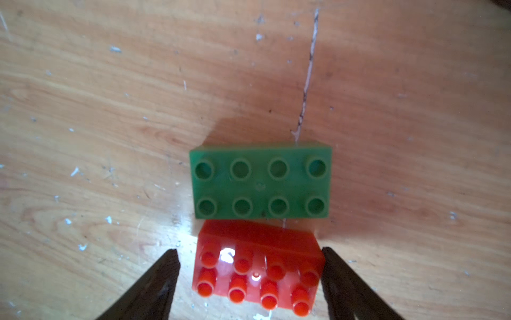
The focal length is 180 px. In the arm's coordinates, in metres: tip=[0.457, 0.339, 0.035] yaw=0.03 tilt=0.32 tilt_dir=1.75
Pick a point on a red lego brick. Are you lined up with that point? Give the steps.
Red lego brick: pixel (259, 263)
Where the gripper would land: (251, 259)
Offset right in the picture ~ 0.004 m
Offset up in the picture ~ 0.003 m
Picture right, in the arm's axes = (cos(yaw), sin(yaw)) = (cos(0.03), sin(0.03)) = (1.000, 0.030)
Picture up, in the arm's axes = (-sin(yaw), cos(yaw)) = (-0.030, 1.000)
Move = offset right * picture right + offset up * picture up = 0.004 * (1.000, 0.030) + 0.003 * (-0.030, 1.000) = (0.004, 0.003) m
Target = tip + move = (0.457, 0.339) + (0.004, 0.003) = (0.461, 0.342) m
Length of the move = sqrt(0.004**2 + 0.003**2) = 0.005 m
Lined up (within 0.02 m)? 0.005 < 0.02, so yes
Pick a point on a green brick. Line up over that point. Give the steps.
Green brick: pixel (249, 181)
Where the gripper would land: (251, 259)
Offset right in the picture ~ -0.001 m
Offset up in the picture ~ 0.043 m
Picture right, in the arm's axes = (cos(yaw), sin(yaw)) = (cos(0.03), sin(0.03)) = (1.000, 0.030)
Picture up, in the arm's axes = (-sin(yaw), cos(yaw)) = (-0.030, 1.000)
Move = offset right * picture right + offset up * picture up = -0.001 * (1.000, 0.030) + 0.043 * (-0.030, 1.000) = (-0.002, 0.043) m
Target = tip + move = (0.457, 0.339) + (-0.002, 0.043) = (0.455, 0.382) m
Length of the move = sqrt((-0.002)**2 + 0.043**2) = 0.043 m
Already lined up (within 0.02 m)? 0.043 >= 0.02, so no
